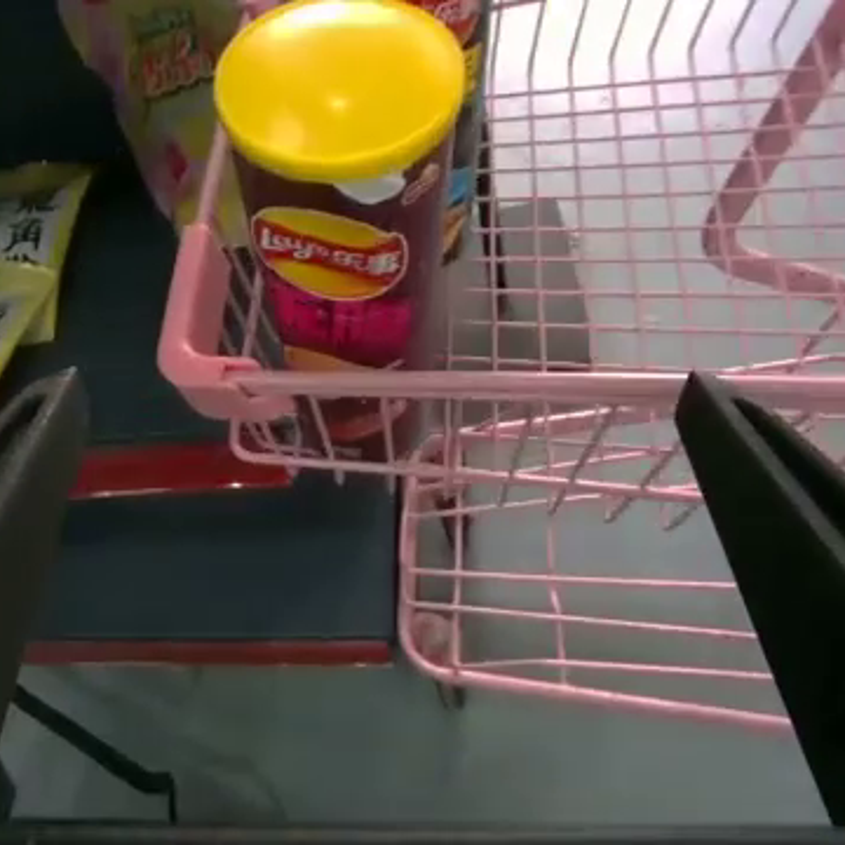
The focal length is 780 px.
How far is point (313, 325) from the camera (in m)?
0.28
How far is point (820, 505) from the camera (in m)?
0.10
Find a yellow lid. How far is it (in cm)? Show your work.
Location: (339, 71)
Edge pixels: (217, 91), (463, 91)
Size in the image = 463 − 217 = 246 px
Physical size ≈ 6.6 cm
Depth = focal length × physical size ÷ size in the image = 780 × 6.6 ÷ 246 = 20.9 cm
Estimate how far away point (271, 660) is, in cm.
89.9
